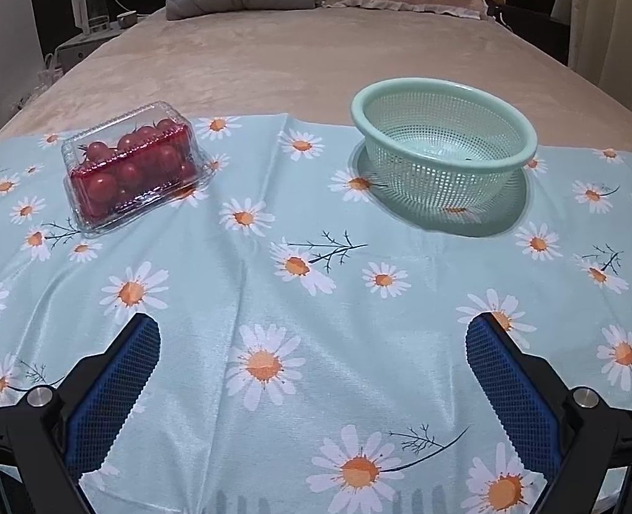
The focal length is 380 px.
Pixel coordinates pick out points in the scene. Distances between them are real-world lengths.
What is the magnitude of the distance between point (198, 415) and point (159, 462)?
46 millimetres

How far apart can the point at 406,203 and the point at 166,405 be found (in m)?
0.291

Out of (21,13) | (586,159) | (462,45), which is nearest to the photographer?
(586,159)

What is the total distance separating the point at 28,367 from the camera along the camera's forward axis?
24.2 cm

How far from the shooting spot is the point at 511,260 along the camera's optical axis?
0.331m

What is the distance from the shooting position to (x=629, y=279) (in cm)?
29.7

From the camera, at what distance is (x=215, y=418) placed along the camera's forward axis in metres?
0.236

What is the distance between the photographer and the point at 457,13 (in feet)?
3.873

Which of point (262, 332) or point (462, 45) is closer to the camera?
point (262, 332)

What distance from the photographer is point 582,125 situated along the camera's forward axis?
0.535 metres

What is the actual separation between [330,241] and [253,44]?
2.287ft

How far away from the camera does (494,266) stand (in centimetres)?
32.6

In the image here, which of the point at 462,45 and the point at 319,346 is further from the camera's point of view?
the point at 462,45

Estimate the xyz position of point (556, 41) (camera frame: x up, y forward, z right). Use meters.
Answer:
(0.978, 1.337, 1.158)

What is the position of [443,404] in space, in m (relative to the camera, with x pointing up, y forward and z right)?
(-0.102, 0.238, 0.086)

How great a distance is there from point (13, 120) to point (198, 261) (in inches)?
26.38

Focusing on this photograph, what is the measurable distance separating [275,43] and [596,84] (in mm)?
1421

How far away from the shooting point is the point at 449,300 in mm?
299

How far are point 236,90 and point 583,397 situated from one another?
2.083 ft

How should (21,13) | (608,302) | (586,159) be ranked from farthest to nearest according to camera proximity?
1. (21,13)
2. (586,159)
3. (608,302)

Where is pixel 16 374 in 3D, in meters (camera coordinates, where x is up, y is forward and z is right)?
(-0.108, 0.235, -0.246)

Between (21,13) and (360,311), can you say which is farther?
(21,13)

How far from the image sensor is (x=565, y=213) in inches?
14.57
